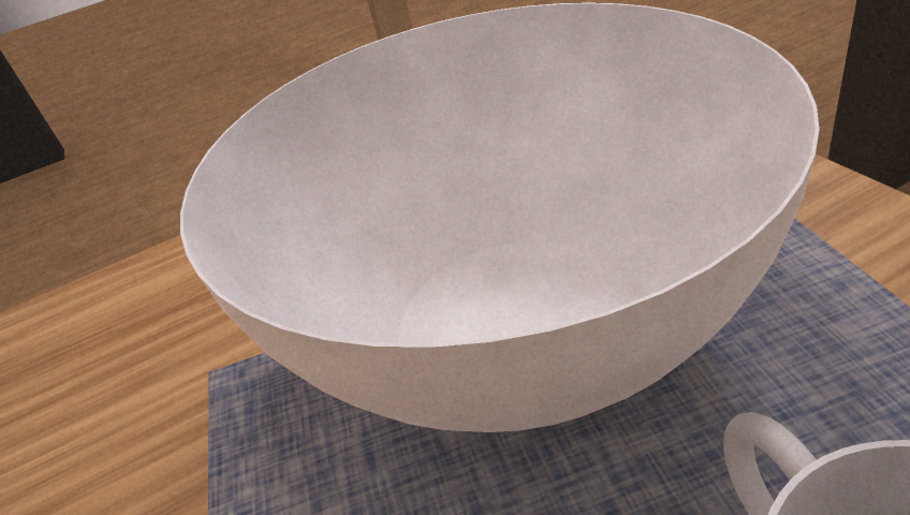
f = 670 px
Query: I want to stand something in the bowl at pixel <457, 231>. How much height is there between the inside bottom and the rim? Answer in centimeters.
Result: 11.8 cm
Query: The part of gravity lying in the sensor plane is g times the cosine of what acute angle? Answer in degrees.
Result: 38°
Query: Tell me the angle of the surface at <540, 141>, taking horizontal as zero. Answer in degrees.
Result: 56°
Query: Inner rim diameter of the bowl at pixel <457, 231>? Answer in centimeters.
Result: 25.3 cm
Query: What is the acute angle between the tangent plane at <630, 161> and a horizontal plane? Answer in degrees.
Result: 56°
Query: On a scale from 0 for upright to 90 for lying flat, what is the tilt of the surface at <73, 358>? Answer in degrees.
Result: 90°
